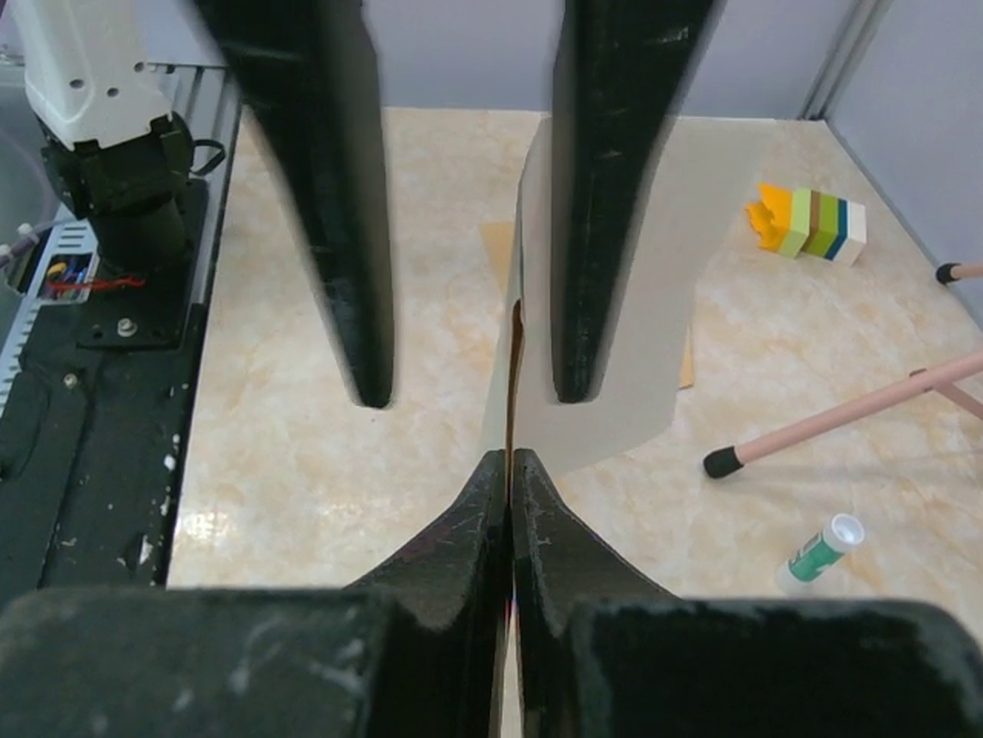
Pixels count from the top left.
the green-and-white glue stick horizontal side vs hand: Right.
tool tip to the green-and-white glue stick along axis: 9 cm.
